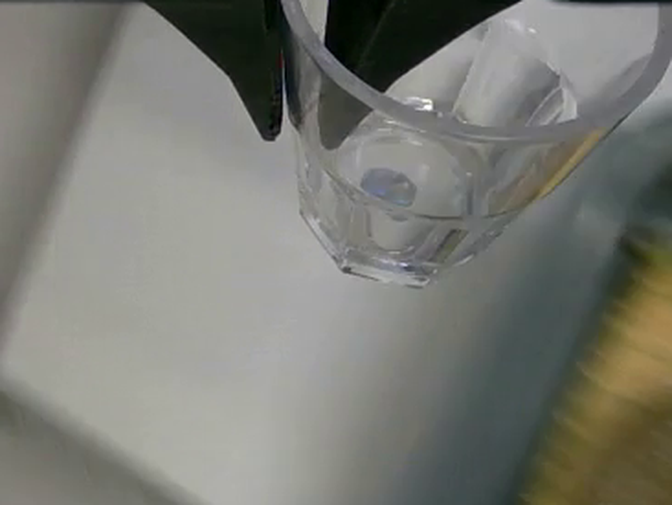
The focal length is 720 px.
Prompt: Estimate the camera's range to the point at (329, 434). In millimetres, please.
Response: About 521 mm

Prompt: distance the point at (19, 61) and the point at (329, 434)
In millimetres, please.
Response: About 350 mm

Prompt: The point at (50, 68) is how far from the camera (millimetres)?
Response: About 535 mm

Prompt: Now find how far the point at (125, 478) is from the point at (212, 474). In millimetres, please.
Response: About 64 mm

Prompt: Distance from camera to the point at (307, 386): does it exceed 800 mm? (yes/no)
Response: No

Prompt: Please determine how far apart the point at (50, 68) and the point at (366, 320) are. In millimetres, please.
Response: About 307 mm

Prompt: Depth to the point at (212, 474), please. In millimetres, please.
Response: About 543 mm

